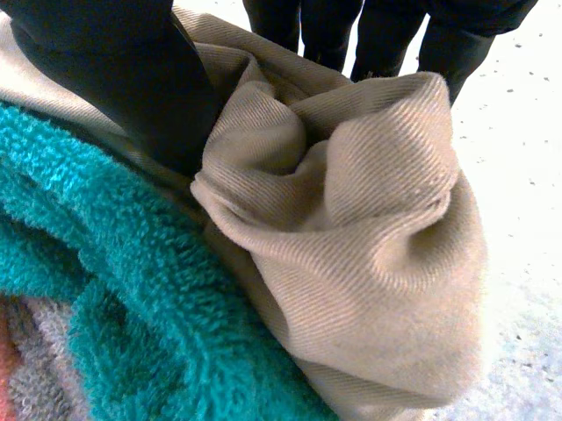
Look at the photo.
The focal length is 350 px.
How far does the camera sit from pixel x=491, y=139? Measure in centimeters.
52.7 centimeters
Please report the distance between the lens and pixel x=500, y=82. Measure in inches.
21.0 inches
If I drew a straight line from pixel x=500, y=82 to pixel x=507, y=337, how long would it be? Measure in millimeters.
385 millimeters
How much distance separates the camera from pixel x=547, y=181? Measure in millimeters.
509 millimeters
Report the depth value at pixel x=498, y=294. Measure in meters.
0.506 meters
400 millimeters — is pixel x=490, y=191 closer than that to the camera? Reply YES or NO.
NO
